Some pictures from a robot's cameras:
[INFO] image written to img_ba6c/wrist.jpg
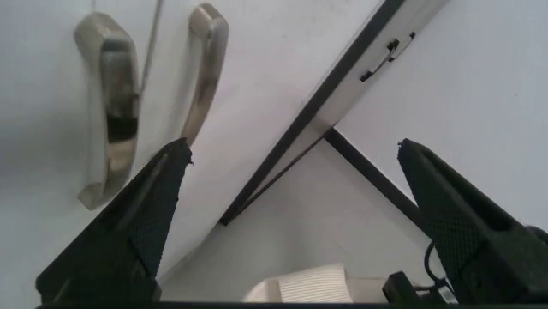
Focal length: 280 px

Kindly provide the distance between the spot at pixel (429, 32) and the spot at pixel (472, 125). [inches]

13.2

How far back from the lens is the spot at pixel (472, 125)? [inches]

35.8

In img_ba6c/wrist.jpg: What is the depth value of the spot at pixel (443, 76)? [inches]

35.3

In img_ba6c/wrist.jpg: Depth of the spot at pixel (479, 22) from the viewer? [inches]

31.4

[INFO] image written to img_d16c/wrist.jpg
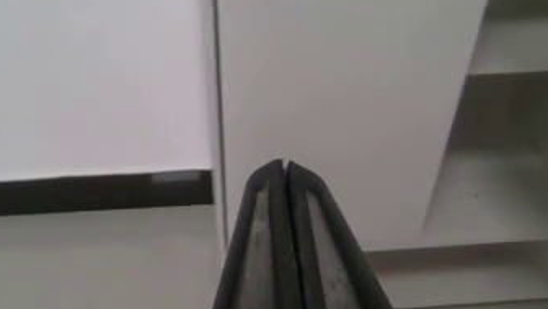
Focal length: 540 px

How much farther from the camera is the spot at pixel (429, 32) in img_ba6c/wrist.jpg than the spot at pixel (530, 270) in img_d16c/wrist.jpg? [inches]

9.0

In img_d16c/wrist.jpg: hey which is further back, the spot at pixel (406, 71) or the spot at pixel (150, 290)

spot at pixel (150, 290)

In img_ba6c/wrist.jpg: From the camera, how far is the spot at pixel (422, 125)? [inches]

39.0

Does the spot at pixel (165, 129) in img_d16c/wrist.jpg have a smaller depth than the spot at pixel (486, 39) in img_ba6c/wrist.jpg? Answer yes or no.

Yes

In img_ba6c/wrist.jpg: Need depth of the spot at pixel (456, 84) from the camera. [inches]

35.0

